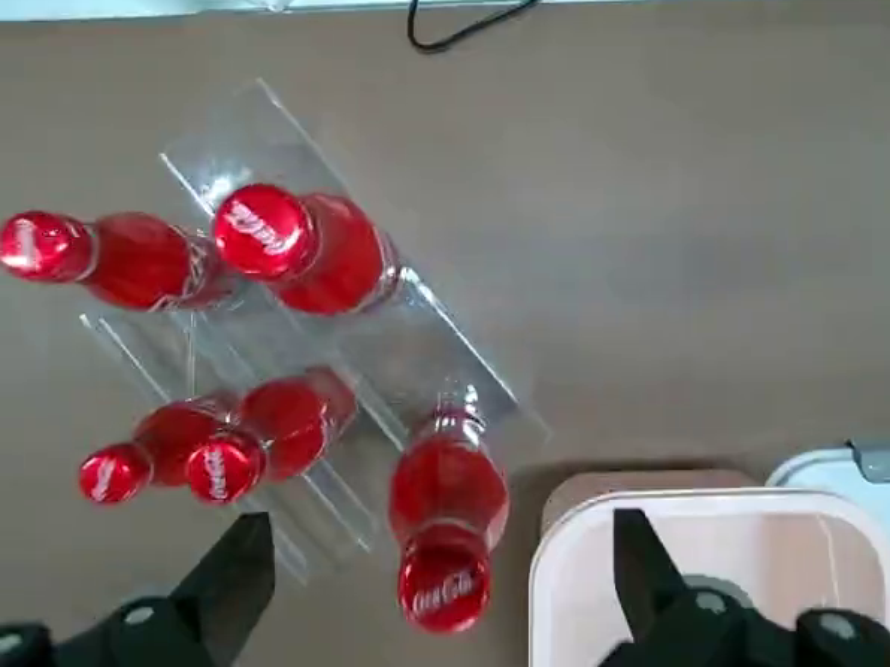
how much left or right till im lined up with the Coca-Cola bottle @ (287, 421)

0.087 m left

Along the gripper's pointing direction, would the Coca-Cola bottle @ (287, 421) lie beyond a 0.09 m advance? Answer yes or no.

yes

